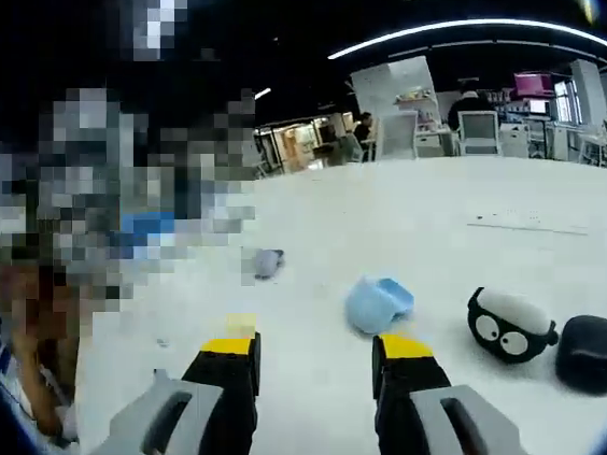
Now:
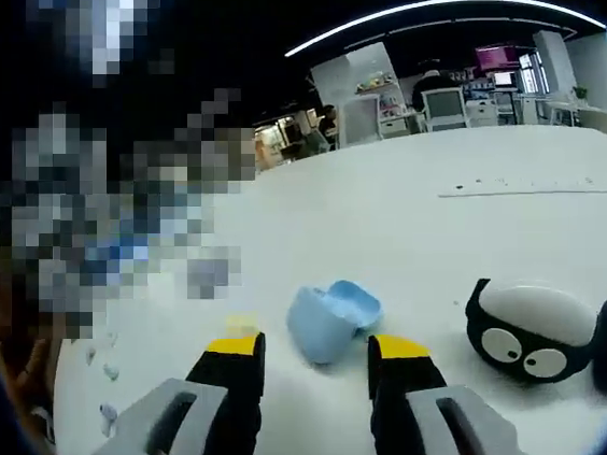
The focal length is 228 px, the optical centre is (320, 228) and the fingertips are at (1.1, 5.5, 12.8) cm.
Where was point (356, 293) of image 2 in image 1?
[397, 288]
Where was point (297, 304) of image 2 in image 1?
[354, 290]
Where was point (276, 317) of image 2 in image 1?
[323, 301]
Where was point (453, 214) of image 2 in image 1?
[472, 238]
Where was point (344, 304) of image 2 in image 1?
[388, 295]
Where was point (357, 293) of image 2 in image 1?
[398, 288]
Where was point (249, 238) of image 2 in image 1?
[290, 233]
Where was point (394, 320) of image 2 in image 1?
[421, 309]
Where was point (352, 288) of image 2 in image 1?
[394, 285]
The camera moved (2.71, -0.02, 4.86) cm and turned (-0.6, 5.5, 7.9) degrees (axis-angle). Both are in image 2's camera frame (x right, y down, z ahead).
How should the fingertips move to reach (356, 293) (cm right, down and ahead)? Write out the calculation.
Match in image 1: (397, 288)
Lens distortion: too large to triangulate
Depth ≈ 13.6 cm
Right of the camera ≈ 2.3 cm
Down from the camera ≈ 4.0 cm
From the fingertips = (right, down, depth) - fingertips = (2.3, 4.0, 13.6) - (1.1, 5.5, 12.8) = (1.2, -1.5, 0.8) cm
If I closed now, would that point be between the fingertips? maybe
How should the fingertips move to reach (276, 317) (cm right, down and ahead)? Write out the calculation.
Match in image 1: (323, 301)
Lens distortion: too large to triangulate
Depth ≈ 17.2 cm
Right of the camera ≈ -3.6 cm
Down from the camera ≈ 7.3 cm
From the fingertips = (right, down, depth) - fingertips = (-3.6, 7.3, 17.2) - (1.1, 5.5, 12.8) = (-4.7, 1.8, 4.4) cm
If I closed now, would that point be between the fingertips? no
